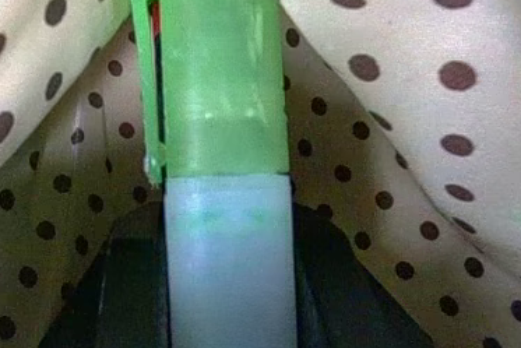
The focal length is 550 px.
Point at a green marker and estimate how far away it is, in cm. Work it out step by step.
Position in the image: (213, 94)
Endpoints: (165, 210), (289, 199)
Size in pixels = sqrt((289 - 165)^2 + (210 - 199)^2) = 124 px
Real size: about 1.6 cm
Depth = focal length * real size / size in pixels = 550 * 1.6 / 124 = 7.1 cm
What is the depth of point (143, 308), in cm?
6.3
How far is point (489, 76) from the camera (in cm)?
6.7
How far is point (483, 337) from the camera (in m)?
0.10
